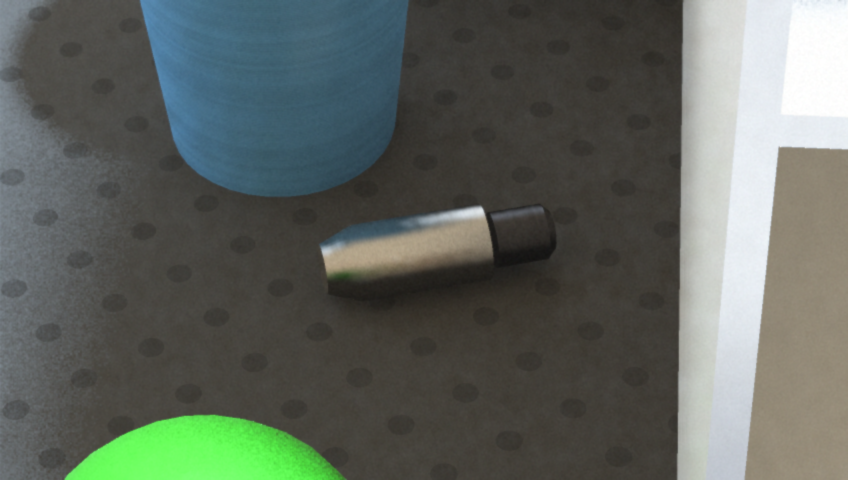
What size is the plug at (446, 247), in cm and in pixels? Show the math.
True size ≈ 4.8 cm
Opposite edges: (320, 269), (555, 229)
Size in pixels = sqrt((555 - 320)^2 + (269 - 229)^2) = 238 px
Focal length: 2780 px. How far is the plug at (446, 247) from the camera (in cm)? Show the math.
Distance = focal length * true size / size in pixels = 2780 * 4.8 / 238 = 56.1 cm
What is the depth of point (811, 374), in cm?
53.5
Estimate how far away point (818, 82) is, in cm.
35.4
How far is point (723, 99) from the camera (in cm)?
39.3
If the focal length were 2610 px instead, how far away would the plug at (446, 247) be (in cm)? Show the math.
Distance = focal length * true size / size in pixels = 2610 * 4.8 / 238 = 52.6 cm
